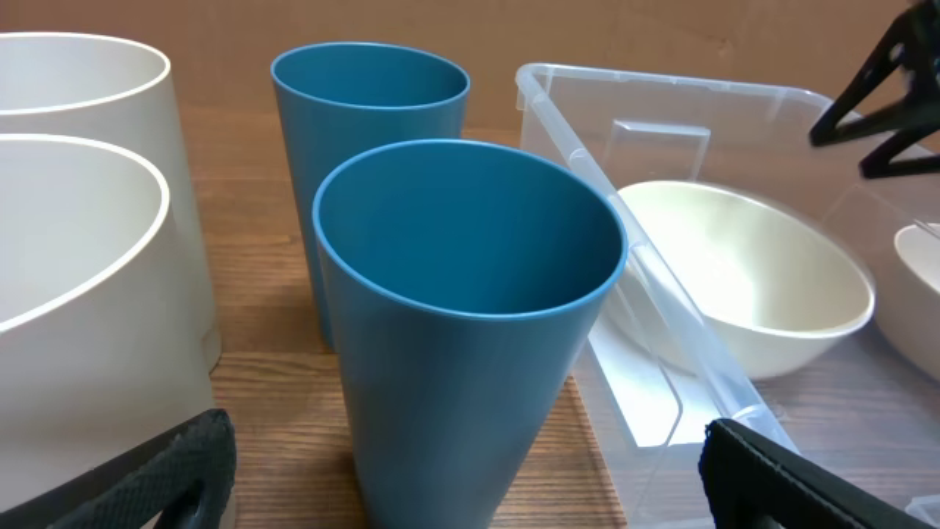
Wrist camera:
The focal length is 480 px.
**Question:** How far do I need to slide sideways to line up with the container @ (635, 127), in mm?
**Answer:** 138 millimetres right.

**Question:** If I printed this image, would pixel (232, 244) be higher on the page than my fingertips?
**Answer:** Yes.

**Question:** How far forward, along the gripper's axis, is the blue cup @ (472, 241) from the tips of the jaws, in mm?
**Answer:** 112 millimetres.

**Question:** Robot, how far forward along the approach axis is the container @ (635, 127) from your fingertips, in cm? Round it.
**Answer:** 34 centimetres.

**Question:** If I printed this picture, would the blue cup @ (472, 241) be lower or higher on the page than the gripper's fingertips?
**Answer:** Higher.

